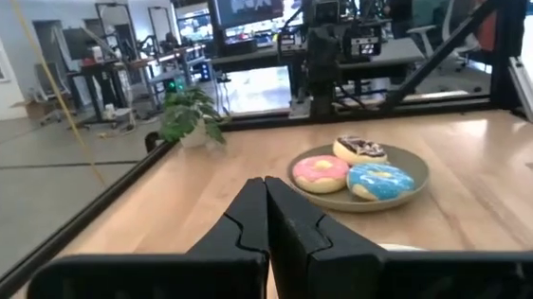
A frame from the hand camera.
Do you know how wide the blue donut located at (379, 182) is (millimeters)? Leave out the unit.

81

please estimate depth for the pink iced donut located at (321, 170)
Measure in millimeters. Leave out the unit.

449

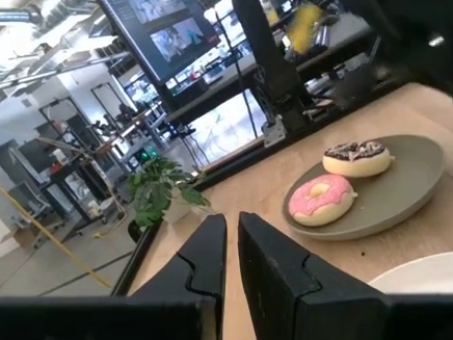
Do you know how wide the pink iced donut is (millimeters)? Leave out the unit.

79

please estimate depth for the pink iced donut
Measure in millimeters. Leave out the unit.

408

